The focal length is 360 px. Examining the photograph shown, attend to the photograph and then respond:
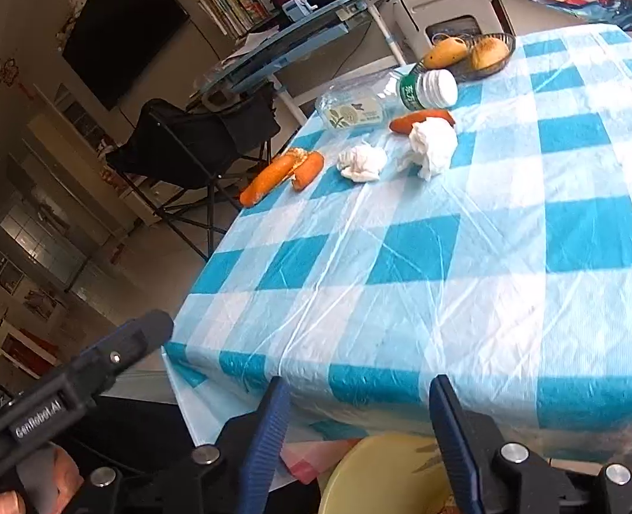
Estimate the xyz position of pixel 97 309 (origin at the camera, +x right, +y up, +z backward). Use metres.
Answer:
(-1.848, -0.375, -2.590)

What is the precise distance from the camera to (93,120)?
270.5 centimetres

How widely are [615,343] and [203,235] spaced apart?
71.58 inches

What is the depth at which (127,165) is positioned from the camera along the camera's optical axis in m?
1.190

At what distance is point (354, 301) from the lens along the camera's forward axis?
21.4cm

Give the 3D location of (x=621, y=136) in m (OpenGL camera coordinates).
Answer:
(0.202, 0.092, -0.168)

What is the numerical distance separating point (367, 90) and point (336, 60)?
1.362 meters

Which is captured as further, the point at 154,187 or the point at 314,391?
the point at 154,187

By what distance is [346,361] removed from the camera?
0.604ft

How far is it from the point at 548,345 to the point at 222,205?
1.814 m

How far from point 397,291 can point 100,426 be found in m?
0.322

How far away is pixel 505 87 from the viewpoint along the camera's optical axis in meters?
0.298

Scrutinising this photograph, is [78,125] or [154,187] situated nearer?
[154,187]

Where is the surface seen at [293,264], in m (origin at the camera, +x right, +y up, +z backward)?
(-0.018, -0.006, -0.283)

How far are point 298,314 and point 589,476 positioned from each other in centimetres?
19.5

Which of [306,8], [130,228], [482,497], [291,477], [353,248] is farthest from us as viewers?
[130,228]

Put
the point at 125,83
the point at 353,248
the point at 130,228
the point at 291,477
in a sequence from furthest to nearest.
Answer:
1. the point at 130,228
2. the point at 125,83
3. the point at 291,477
4. the point at 353,248

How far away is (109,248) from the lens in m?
3.768

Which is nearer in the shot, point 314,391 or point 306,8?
point 314,391

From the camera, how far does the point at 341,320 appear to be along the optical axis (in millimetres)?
208

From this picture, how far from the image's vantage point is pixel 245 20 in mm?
1344

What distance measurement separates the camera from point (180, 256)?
1.855 meters

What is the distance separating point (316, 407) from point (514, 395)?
0.142m
